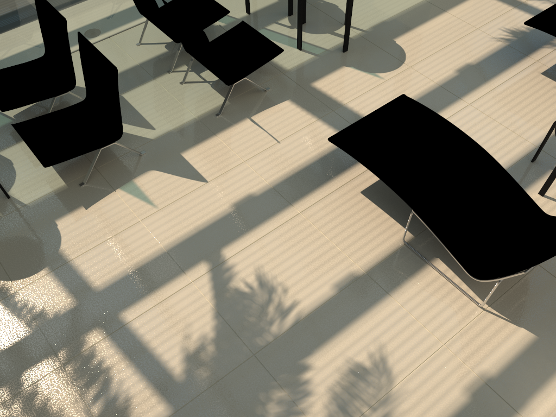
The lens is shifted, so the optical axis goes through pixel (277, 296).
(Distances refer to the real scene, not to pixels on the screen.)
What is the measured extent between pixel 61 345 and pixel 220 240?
1.49 metres

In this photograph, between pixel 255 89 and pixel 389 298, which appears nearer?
pixel 389 298

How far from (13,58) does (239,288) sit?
3797mm

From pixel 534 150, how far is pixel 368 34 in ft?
7.85

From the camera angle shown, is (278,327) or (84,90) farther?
(84,90)

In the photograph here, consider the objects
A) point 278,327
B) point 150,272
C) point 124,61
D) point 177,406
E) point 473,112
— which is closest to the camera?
point 177,406

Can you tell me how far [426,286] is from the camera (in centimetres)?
375

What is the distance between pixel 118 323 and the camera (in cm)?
362

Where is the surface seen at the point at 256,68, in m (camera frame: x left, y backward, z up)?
(0.22, -4.73, 2.28)

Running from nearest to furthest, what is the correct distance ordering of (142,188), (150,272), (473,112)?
(150,272) < (142,188) < (473,112)

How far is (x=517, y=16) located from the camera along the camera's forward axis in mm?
5651

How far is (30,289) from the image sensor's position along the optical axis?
3.79 meters

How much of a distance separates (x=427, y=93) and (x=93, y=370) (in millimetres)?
4223

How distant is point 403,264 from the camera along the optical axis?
12.7 ft

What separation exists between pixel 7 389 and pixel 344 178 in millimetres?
3235

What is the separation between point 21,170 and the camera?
449cm

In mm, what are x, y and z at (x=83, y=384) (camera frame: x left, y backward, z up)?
(1389, -3378, -625)

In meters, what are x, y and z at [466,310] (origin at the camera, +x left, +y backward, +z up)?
(-1.44, -3.63, -0.11)

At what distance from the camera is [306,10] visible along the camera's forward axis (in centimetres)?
580

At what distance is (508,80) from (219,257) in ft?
12.2

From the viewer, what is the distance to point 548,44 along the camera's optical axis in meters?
5.36

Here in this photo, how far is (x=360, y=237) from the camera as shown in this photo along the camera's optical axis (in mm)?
4003
